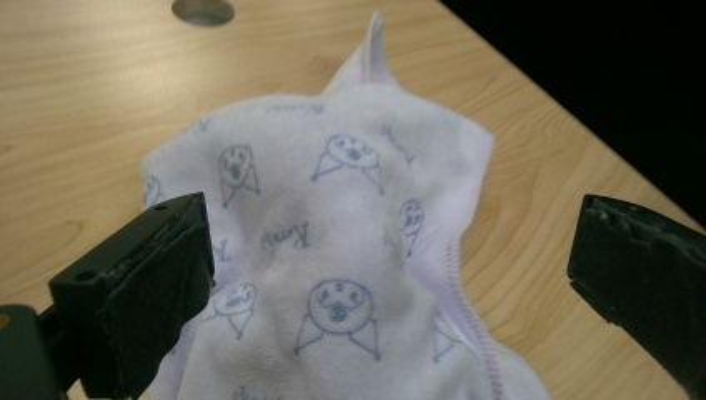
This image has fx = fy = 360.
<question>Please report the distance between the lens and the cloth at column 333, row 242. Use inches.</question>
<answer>5.2 inches from the camera.</answer>
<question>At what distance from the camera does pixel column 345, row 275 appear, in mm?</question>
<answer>I'd say 121 millimetres.</answer>
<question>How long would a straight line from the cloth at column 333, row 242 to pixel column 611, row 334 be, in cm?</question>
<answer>About 19.5 centimetres apart.</answer>
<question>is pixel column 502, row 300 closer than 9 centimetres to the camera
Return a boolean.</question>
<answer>False</answer>
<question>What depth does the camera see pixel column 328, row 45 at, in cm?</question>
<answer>That's 31.3 centimetres.</answer>
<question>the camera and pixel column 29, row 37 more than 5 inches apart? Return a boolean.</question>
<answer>True</answer>
